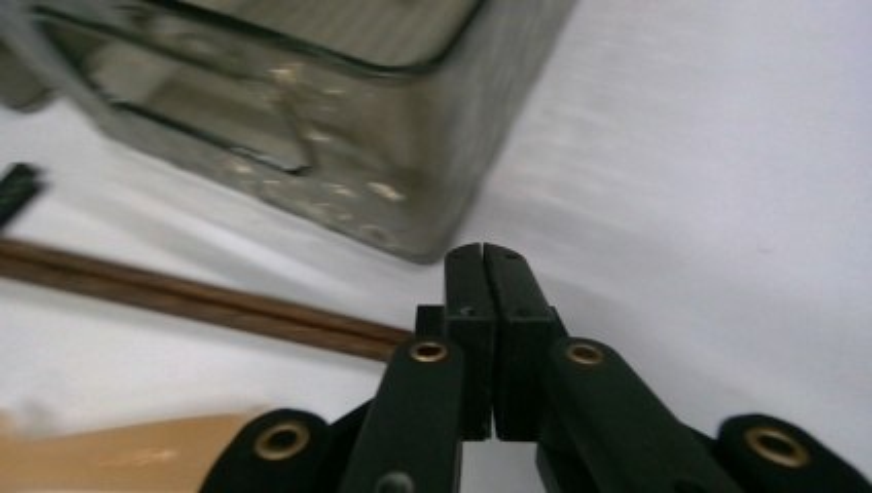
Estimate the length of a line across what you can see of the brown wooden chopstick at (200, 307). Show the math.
Real size ≈ 1.1 cm
Edge pixels: (198, 319), (205, 287)
Apparent size = √((205 - 198)² + (319 - 287)²) = 33 px
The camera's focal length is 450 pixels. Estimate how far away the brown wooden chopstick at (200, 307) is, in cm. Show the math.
Depth = focal length · real size / apparent size = 450 · 1.1 / 33 = 15.0 cm
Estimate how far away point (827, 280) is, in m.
0.13
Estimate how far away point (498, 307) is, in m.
0.08
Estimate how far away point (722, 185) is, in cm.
15.2
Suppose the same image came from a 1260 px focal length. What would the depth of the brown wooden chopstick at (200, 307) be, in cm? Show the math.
Depth = focal length · real size / apparent size = 1260 · 1.1 / 33 = 42.0 cm
